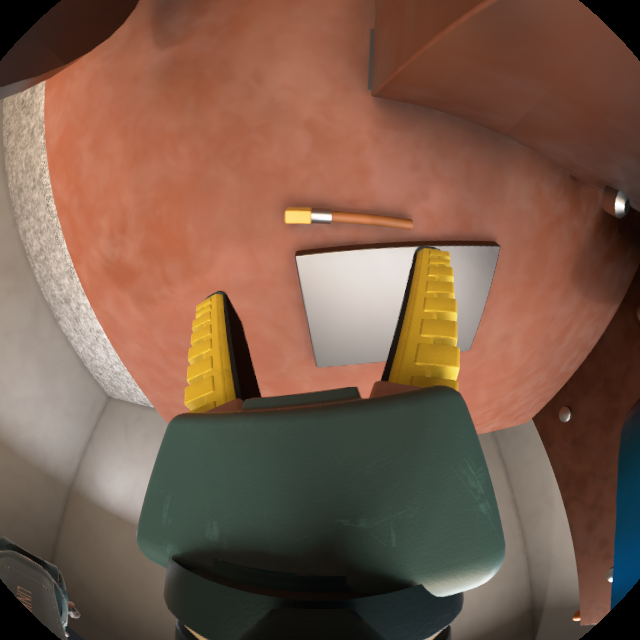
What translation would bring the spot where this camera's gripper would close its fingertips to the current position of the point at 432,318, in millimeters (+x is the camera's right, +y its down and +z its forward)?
(38, 17, -61)

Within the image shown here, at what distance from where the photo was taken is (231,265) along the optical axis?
24.6 centimetres

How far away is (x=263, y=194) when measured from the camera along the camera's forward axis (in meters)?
0.20

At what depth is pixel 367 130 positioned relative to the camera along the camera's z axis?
0.16 meters

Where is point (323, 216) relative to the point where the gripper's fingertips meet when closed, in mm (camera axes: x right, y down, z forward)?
(3, -71, 61)

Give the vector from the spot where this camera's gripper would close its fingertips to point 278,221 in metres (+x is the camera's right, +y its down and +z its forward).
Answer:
(-0.039, -0.074, 0.078)

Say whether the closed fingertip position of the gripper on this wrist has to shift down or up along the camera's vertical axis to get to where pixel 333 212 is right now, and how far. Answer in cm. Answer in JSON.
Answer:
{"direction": "up", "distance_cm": 7.6}

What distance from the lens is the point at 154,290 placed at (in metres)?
0.26

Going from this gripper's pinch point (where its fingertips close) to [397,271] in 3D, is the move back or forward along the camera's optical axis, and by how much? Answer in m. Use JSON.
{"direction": "forward", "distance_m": 0.095}

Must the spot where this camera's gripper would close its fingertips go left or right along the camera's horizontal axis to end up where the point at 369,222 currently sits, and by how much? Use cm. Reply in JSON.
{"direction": "right", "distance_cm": 4.4}

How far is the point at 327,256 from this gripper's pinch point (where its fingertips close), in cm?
9.6

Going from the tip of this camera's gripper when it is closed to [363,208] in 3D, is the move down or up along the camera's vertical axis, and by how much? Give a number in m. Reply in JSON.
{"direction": "up", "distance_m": 0.084}

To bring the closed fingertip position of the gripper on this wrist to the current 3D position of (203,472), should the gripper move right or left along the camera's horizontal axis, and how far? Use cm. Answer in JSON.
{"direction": "left", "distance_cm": 2.5}

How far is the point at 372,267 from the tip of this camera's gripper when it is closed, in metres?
0.11

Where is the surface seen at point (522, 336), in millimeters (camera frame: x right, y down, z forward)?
(331, 27, 310)

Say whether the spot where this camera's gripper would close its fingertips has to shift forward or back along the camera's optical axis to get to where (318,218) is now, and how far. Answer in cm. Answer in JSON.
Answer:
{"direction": "forward", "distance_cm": 6.1}

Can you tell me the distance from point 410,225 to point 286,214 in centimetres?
11.1

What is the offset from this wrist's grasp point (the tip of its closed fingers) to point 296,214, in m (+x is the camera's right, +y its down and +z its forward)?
(-0.020, -0.072, 0.058)
